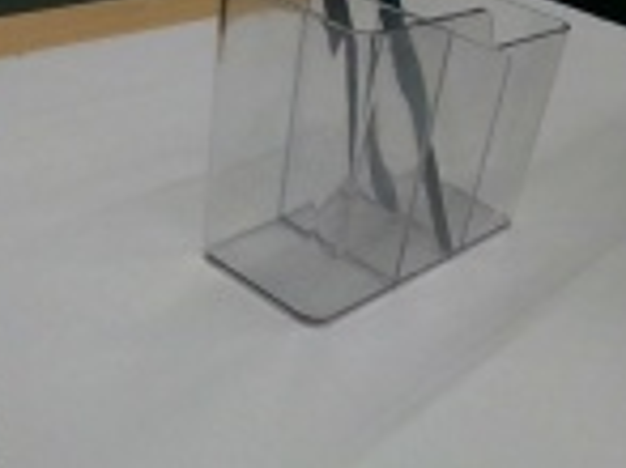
farther of the spot at x=364, y=99 and the spot at x=479, y=134: the spot at x=479, y=134
the spot at x=585, y=61 camera depth: 59.7 cm
depth order the holder at x=381, y=134 vs the spot at x=193, y=163 - farther: the spot at x=193, y=163
distance from camera to the spot at x=334, y=27: 26.6 cm
the spot at x=385, y=376 distance from lens: 29.3 cm
camera depth of the spot at x=23, y=431: 25.4 cm
